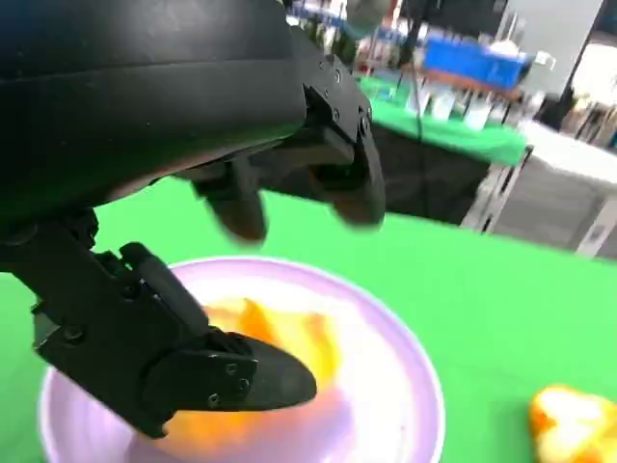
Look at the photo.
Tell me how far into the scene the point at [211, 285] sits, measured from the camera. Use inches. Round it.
11 in.
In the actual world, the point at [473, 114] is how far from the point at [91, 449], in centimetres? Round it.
96 cm.
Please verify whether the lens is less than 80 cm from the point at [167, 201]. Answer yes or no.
Yes.
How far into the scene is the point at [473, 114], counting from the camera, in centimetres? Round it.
90 cm.
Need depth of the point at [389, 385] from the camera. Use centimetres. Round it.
22 cm.
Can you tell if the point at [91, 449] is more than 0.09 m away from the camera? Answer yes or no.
Yes.
